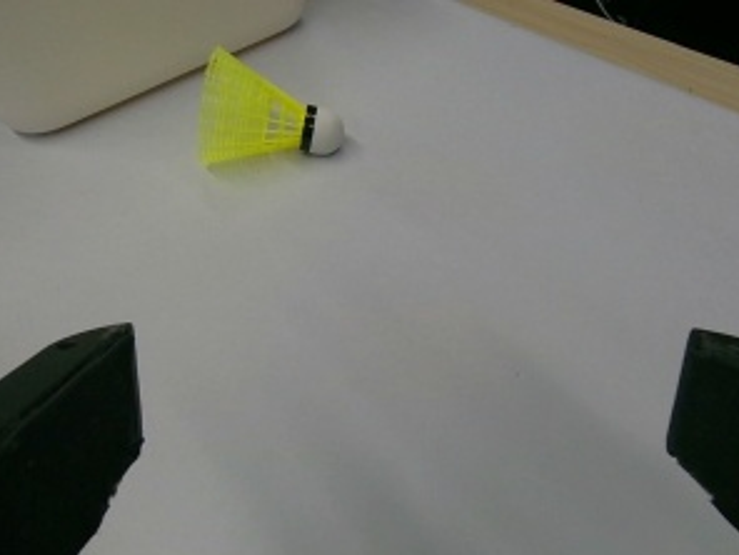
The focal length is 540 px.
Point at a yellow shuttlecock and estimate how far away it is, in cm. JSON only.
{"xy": [255, 121], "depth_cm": 31.0}
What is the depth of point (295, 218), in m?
0.29
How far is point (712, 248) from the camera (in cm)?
26.1
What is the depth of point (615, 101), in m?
0.34
